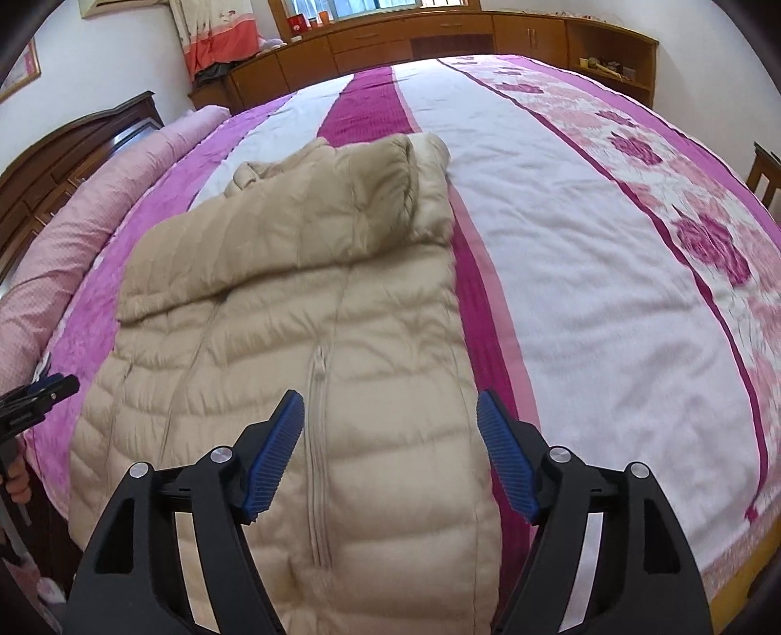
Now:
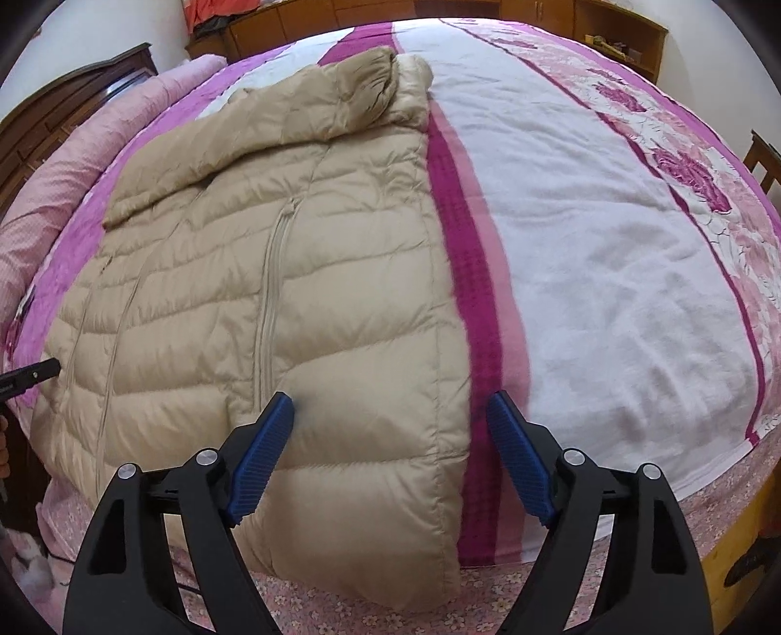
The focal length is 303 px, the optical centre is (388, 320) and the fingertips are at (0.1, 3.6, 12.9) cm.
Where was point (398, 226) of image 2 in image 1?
[435, 396]
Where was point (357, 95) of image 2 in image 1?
[376, 208]
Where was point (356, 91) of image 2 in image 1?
[374, 201]
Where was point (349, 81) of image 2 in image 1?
[365, 186]
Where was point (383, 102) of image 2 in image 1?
[406, 220]
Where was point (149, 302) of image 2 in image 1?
[189, 454]
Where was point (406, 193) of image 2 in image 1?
[440, 349]
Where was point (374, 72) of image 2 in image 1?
[392, 176]
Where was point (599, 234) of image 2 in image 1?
[628, 373]
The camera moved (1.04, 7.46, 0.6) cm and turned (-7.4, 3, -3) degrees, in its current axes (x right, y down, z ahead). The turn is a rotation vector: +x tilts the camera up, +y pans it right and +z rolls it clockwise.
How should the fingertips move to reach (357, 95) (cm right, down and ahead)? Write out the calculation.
In image 1: (376, 208)
Lens distortion: too large to triangulate
Depth ~ 20.9 cm
Right of the camera ~ -2.7 cm
Down from the camera ~ -19.5 cm
From the fingertips = (right, down, depth) - fingertips = (-2.7, -19.5, 20.9) - (0.1, 3.6, 12.9) = (-2.8, -23.1, 8.0) cm
Between the fingers? no
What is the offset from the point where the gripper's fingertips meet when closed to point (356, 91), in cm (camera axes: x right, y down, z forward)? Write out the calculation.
In image 1: (374, 201)
Lens distortion: too large to triangulate
Depth ~ 20.8 cm
Right of the camera ~ -2.8 cm
Down from the camera ~ -20.1 cm
From the fingertips = (right, down, depth) - fingertips = (-2.8, -20.1, 20.8) - (0.1, 3.6, 12.9) = (-2.9, -23.7, 7.9) cm
Between the fingers? no
